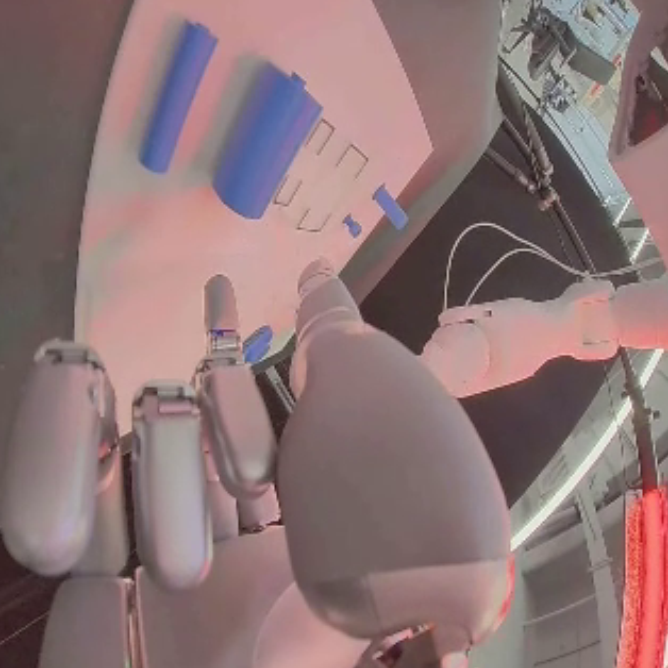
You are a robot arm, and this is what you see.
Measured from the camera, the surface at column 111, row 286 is 131mm away.
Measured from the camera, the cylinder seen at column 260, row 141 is 124mm away.
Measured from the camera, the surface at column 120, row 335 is 162mm away.
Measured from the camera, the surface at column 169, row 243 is 147mm away.
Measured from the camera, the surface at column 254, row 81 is 117mm away.
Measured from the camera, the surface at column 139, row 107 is 84mm away.
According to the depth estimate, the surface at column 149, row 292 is 161mm from the camera.
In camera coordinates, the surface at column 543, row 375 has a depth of 966mm.
